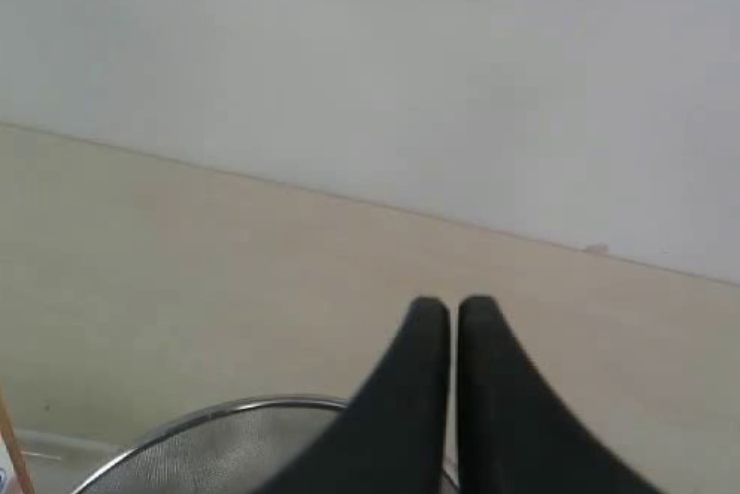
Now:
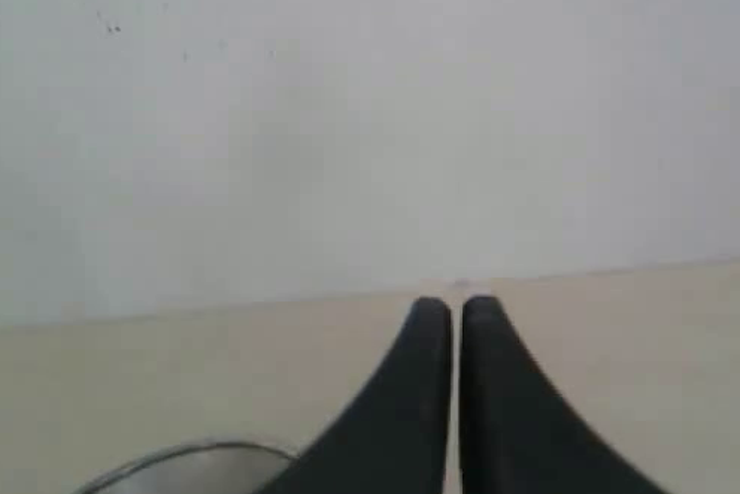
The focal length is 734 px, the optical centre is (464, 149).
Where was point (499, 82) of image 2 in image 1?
[737, 51]
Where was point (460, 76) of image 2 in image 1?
[690, 31]
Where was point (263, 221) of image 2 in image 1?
[400, 126]
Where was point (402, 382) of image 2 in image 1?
on the gripper
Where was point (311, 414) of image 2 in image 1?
hidden
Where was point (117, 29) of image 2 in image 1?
out of view
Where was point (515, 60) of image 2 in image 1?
out of view
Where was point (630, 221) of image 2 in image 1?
out of view
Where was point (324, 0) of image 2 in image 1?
out of view
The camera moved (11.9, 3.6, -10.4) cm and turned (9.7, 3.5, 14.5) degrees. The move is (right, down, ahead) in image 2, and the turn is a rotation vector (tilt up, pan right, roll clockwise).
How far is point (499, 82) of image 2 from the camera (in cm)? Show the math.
Same point in image 1: (737, 51)
Lens distortion: small
Without the rotation = (737, 51) rotated by (-9.7, -3.5, -14.5) degrees = (667, 118)
Shift in x = 667 - 499 = 168 px
Pixels from centre = 667 - 464 = 203 px
Depth = (focal length × move right - pixels from centre × move ahead) / shift = (734 × 11.9 - 203 × (-10.4)) / 168 = (8734.6 - (-2111.2)) / 168 = 10845.8 / 168 = 64.6 cm
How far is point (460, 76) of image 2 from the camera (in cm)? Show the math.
Same point in image 1: (690, 31)
Lens distortion: small
Without the rotation = (690, 31) rotated by (-9.7, -3.5, -14.5) degrees = (619, 111)
Shift in x = 619 - 460 = 159 px
Pixels from centre = 619 - 464 = 155 px
Depth = (focal length × move right - pixels from centre × move ahead) / shift = (734 × 11.9 - 155 × (-10.4)) / 159 = (8734.6 - (-1612)) / 159 = 10346.6 / 159 = 65.1 cm
